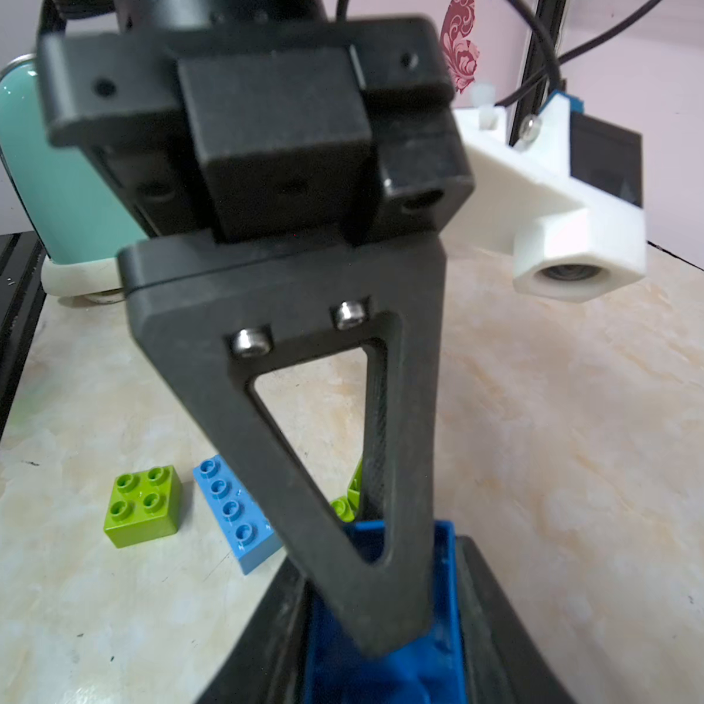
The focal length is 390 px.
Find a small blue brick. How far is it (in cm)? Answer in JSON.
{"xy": [243, 524], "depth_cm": 21.1}
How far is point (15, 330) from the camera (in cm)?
35.9
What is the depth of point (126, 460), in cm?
26.5
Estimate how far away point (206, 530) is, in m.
0.232
